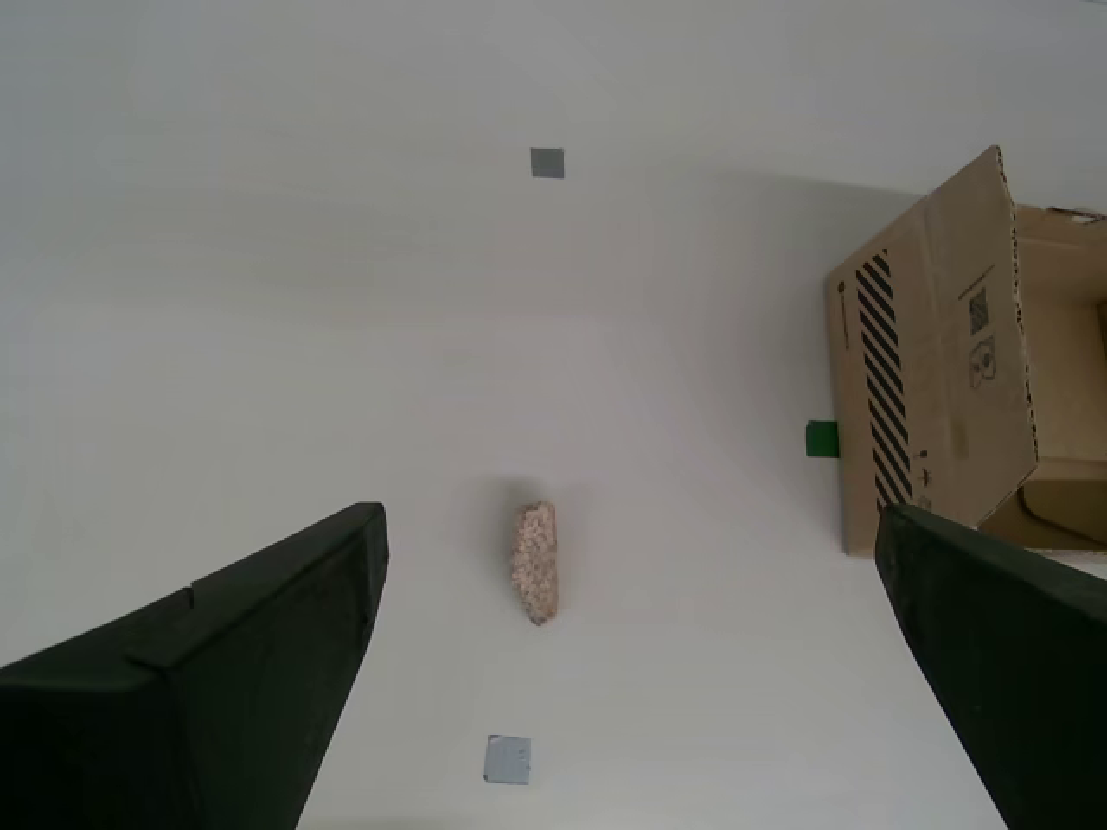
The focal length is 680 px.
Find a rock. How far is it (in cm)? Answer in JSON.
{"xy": [537, 523], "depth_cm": 37.9}
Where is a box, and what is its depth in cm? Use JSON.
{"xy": [971, 358], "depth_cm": 33.5}
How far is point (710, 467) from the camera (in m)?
0.43
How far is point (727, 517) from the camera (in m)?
0.43
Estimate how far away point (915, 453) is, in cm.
37.7
